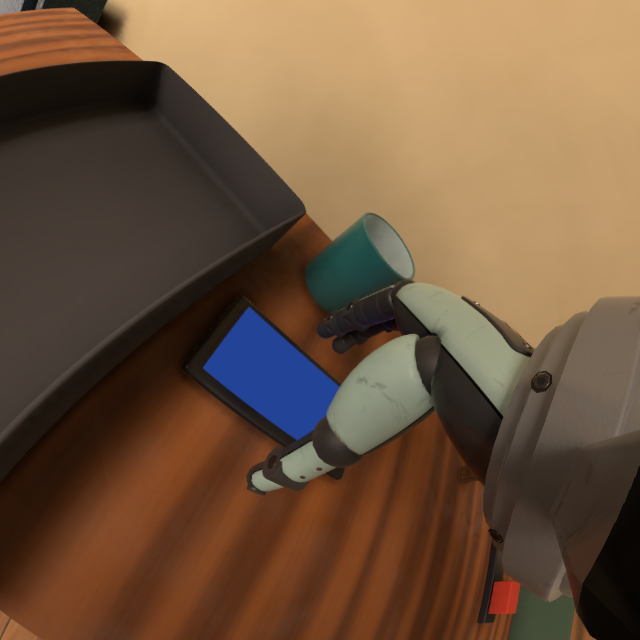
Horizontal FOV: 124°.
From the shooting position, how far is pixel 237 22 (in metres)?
0.35

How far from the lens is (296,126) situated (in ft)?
1.54

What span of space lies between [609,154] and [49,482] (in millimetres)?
746

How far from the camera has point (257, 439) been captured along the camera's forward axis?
164 millimetres

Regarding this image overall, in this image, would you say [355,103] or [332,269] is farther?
[355,103]

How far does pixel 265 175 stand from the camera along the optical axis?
21.2cm

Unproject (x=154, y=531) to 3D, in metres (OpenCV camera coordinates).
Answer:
(-0.079, 0.102, 0.101)

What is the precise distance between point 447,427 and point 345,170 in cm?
52.9

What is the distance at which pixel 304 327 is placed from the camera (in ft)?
0.76

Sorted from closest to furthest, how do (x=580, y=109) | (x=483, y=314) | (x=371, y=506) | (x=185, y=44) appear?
(x=483, y=314) → (x=371, y=506) → (x=580, y=109) → (x=185, y=44)

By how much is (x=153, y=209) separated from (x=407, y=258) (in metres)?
0.21

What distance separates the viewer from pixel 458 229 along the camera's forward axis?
1.601 ft

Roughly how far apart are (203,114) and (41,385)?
23.4cm

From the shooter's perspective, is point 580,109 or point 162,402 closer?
point 162,402

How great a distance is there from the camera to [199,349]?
0.514ft

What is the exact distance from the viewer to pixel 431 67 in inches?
13.02

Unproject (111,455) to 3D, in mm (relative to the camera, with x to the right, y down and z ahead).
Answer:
(-99, 64, 106)

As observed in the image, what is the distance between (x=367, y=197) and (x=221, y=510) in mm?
527

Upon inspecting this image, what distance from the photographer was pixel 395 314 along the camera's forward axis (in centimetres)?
10.6

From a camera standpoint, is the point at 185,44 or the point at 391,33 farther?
the point at 185,44

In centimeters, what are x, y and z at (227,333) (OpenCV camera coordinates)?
(-5.6, 0.8, 17.4)

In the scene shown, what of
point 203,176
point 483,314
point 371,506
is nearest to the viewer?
point 483,314

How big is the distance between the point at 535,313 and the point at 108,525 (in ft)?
2.33
